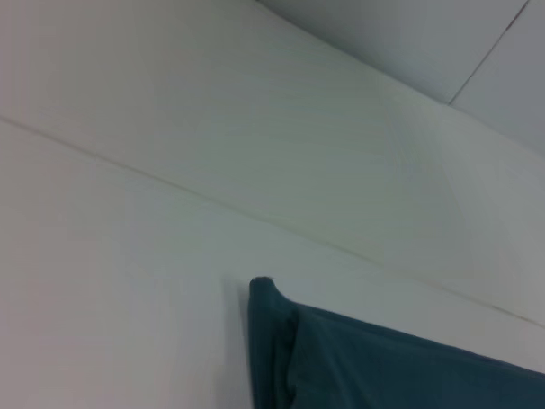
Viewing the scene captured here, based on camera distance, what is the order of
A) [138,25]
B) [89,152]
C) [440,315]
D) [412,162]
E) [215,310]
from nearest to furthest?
[215,310] < [89,152] < [440,315] < [138,25] < [412,162]

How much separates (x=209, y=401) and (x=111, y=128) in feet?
0.697

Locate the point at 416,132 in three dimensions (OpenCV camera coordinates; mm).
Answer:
(202, -101, 776)

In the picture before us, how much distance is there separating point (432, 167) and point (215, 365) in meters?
0.496

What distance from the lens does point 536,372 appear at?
40.3 centimetres

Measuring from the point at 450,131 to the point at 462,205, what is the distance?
0.277m

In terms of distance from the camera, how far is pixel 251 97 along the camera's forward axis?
1.839 feet

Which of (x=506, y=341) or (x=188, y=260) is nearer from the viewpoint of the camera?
(x=188, y=260)

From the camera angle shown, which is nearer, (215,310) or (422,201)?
(215,310)

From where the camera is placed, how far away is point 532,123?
1.064m

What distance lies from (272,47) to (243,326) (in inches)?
20.96

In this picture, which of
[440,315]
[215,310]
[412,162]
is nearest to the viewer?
[215,310]

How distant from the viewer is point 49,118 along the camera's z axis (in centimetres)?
35.0

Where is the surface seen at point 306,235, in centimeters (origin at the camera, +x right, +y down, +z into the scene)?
(2.5, 2.2, 39.9)

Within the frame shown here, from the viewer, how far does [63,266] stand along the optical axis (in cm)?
26.0

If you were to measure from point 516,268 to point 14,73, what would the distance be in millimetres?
484

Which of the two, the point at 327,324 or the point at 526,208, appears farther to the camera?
the point at 526,208

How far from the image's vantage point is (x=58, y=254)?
0.865ft

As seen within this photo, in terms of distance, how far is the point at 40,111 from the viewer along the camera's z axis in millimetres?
351

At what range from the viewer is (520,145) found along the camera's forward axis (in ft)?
3.509

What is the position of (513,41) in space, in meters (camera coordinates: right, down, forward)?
(0.415, -0.281, 0.964)

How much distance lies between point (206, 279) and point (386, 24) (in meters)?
0.740

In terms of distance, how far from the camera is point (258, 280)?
308 mm
